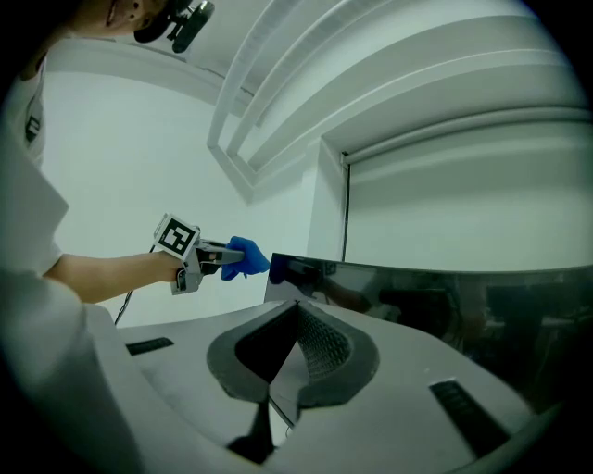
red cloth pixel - No red cloth in view.
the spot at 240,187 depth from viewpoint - 1134 mm.
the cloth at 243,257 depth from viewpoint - 331 mm.
